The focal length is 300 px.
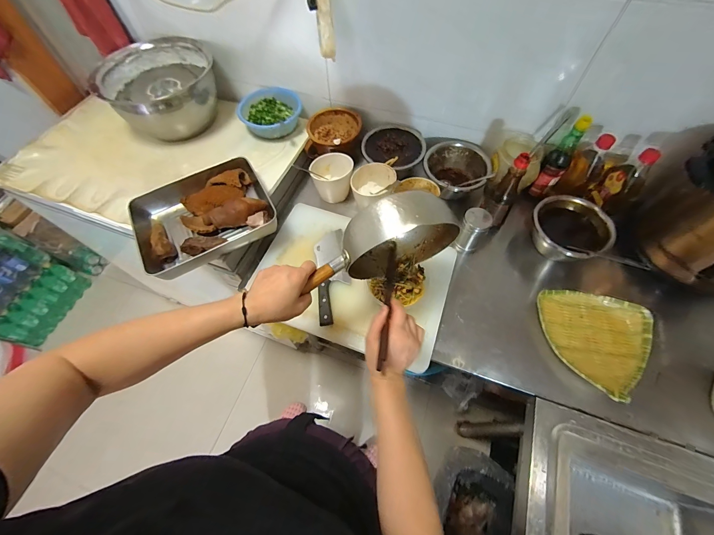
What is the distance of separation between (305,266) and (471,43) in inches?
25.68

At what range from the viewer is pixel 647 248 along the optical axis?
69.4 cm

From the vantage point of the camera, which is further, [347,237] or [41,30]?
[41,30]

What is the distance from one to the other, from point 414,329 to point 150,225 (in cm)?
68.2

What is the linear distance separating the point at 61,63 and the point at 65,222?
71.1cm

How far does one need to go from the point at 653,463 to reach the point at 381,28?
105.5cm

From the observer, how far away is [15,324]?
1284 mm

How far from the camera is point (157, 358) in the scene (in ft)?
1.145

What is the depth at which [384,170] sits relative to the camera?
806mm

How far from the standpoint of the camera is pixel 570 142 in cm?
69.3

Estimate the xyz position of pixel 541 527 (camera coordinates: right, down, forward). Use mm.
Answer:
(302, 427, 500)

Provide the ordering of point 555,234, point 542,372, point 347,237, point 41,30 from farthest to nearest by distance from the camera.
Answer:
point 41,30 > point 555,234 > point 542,372 > point 347,237

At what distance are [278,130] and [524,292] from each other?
808 mm

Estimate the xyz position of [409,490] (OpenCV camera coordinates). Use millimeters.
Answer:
(61, 257, 350)

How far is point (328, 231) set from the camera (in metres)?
0.779

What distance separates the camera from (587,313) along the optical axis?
26.28 inches

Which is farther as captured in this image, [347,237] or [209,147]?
[209,147]

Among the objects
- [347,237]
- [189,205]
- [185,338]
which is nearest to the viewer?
[185,338]

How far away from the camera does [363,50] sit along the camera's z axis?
29.82 inches

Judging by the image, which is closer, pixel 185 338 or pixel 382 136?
pixel 185 338

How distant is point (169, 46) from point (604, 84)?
1110 mm

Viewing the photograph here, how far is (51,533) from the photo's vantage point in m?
0.177

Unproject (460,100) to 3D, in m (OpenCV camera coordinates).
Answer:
(0.264, -0.430, 0.781)
